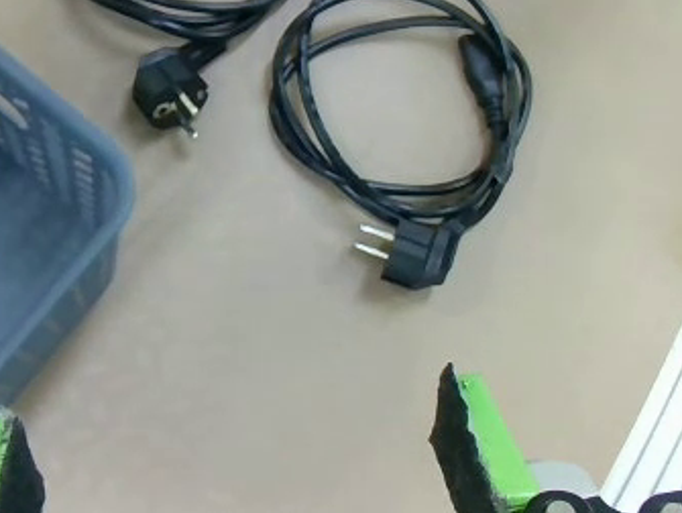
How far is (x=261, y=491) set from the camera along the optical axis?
1.207 ft

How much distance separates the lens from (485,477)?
0.378ft

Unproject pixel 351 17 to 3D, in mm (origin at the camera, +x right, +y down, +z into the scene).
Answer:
(8, -147, 439)

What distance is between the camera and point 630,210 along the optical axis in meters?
0.46

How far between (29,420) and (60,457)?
2.5 centimetres

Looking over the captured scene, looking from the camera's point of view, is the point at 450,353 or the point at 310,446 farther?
the point at 450,353

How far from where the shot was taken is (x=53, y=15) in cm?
39.4

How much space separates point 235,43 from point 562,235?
0.23 meters

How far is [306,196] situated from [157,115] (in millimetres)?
93

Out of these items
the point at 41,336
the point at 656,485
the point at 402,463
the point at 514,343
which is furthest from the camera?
the point at 656,485

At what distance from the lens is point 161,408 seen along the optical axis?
0.36 meters

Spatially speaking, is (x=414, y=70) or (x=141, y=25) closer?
(x=141, y=25)

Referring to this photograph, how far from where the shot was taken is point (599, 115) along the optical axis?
469 mm

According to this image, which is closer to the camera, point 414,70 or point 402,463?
point 402,463

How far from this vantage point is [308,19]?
1.354 ft

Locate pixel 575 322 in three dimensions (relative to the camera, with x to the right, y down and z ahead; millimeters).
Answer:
(142, 40, 431)

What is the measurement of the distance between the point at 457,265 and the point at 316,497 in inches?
5.94

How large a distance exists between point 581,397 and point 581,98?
193 mm

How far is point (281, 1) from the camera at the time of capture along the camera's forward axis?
429 millimetres

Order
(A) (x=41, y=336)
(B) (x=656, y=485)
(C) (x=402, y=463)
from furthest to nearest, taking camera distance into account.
(B) (x=656, y=485) > (C) (x=402, y=463) > (A) (x=41, y=336)

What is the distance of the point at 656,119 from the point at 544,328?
17.9cm

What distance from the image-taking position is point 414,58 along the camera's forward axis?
17.43 inches

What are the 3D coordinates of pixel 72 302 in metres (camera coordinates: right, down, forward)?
(-0.106, 0.019, 0.280)
